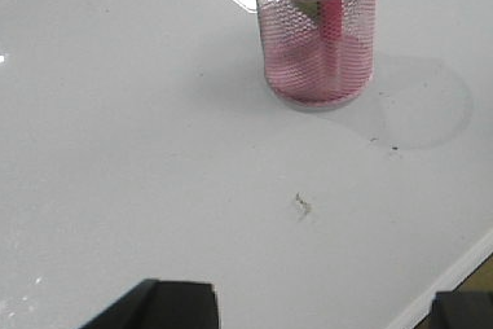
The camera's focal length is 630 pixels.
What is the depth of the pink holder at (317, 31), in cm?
40.7
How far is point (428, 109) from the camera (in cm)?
44.4
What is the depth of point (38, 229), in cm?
39.3
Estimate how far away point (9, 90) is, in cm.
46.8
